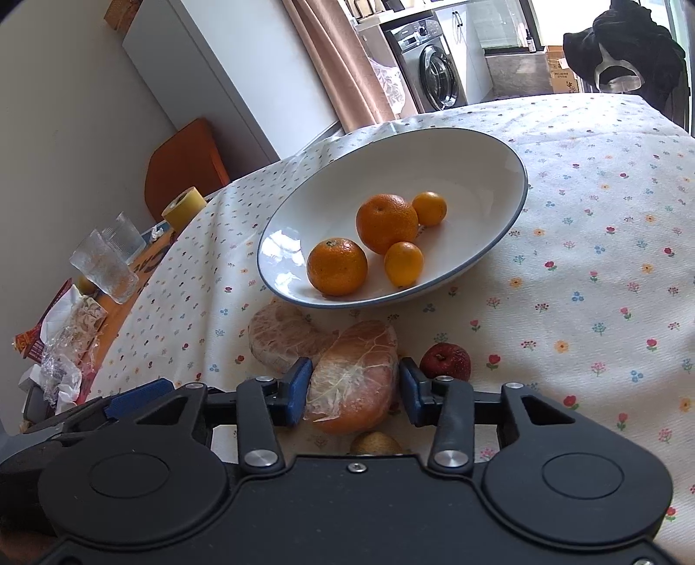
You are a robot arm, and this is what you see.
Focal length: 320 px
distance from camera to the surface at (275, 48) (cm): 84.3
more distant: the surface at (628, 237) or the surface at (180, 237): surface at (180, 237)
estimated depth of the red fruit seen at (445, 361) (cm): 14.4
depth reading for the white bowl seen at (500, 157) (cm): 20.8
